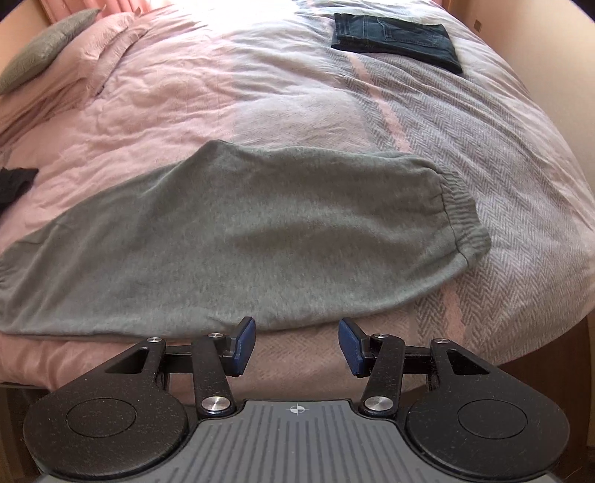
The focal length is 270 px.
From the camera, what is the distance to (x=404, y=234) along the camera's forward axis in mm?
295

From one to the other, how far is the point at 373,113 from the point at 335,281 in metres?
0.317

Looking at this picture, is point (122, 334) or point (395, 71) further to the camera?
point (395, 71)

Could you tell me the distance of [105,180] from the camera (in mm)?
409

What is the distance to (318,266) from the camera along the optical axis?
30.7 centimetres

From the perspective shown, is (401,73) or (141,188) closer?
(141,188)

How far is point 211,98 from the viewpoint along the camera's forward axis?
47.8cm

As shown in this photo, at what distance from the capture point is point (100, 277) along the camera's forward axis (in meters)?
0.329

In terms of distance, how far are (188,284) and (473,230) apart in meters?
0.347

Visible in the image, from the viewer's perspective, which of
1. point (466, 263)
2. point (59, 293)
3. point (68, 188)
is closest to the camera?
point (466, 263)

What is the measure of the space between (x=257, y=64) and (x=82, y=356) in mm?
643

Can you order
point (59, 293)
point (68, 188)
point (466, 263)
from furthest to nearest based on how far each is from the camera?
point (68, 188)
point (59, 293)
point (466, 263)

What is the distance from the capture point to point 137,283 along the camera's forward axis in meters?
0.324

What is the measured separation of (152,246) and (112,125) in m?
0.390

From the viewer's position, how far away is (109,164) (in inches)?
17.17

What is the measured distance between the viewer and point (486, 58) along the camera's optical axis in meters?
0.481

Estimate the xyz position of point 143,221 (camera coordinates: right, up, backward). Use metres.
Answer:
(-0.216, 0.048, -0.353)

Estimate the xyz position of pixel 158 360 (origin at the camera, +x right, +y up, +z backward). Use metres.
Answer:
(-0.042, -0.032, -0.074)

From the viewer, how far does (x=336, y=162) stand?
0.320m

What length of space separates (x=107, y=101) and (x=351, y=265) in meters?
0.752

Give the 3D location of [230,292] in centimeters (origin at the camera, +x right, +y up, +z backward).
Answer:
(-7.2, -4.2, -30.7)

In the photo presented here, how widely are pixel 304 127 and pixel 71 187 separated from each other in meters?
0.491

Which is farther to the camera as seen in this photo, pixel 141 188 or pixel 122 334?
pixel 141 188
